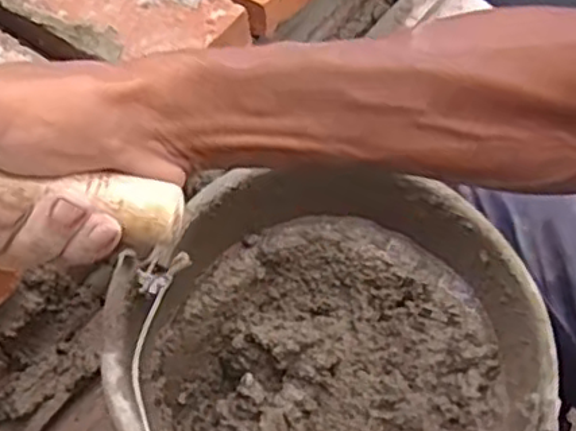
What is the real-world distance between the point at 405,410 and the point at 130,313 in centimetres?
18.5

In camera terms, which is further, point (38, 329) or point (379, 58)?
point (38, 329)

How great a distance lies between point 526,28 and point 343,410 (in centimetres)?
27.1

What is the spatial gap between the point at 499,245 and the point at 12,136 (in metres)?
0.299

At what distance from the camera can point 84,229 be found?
33.9cm

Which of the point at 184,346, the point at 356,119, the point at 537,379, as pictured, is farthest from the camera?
the point at 184,346

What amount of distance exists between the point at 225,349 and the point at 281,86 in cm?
22.4

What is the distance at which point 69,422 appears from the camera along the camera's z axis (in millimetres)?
561

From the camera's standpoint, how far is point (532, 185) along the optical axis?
0.374m

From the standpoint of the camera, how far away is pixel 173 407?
0.513 meters

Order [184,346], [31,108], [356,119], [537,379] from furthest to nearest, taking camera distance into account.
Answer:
[184,346]
[537,379]
[356,119]
[31,108]

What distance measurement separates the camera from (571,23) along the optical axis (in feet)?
1.148

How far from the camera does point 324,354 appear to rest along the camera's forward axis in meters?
0.513

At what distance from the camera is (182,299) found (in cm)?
50.2

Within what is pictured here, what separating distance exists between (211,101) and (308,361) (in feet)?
0.714

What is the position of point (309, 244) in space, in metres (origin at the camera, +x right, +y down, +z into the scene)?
(0.014, 0.020, 0.532)

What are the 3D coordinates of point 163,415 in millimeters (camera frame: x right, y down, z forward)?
(-75, 122, 475)

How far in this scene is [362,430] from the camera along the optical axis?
0.501 m

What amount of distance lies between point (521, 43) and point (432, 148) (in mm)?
58

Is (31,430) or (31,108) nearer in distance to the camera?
(31,108)

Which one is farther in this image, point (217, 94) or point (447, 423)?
point (447, 423)

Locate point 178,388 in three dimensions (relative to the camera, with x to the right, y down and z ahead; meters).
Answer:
(-0.072, 0.113, 0.513)

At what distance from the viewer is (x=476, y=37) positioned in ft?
1.155
